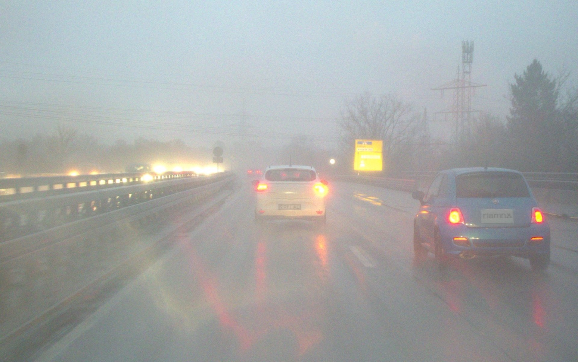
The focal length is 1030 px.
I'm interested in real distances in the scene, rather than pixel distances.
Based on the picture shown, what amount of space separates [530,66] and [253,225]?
10791 millimetres

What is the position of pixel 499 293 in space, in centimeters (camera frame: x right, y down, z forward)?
(280, 151, 1357)

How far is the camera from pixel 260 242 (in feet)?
77.0

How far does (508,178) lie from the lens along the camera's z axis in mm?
13744

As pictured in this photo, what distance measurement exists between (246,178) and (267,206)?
79 cm

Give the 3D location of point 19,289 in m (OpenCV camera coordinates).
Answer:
(-2.90, 1.21, 11.19)

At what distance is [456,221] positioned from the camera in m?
13.7

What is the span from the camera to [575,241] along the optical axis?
13.6 metres

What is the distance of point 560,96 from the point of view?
13.6 m

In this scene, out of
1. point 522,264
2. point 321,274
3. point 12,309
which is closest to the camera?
point 12,309

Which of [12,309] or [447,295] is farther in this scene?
[447,295]

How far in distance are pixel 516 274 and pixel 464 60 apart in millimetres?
2883

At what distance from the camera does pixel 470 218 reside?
541 inches

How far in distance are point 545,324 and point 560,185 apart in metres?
1.83

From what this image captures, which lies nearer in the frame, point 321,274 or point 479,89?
point 479,89

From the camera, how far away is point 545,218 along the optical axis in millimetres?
13693

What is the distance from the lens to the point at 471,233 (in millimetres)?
13678

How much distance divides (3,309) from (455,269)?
627cm

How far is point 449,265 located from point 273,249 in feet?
33.2

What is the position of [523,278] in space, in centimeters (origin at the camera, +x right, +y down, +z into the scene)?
(312, 132, 1364)

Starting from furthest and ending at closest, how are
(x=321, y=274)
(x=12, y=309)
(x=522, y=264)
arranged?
1. (x=321, y=274)
2. (x=522, y=264)
3. (x=12, y=309)

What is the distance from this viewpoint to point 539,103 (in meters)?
13.6

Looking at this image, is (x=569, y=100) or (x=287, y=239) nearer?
(x=569, y=100)
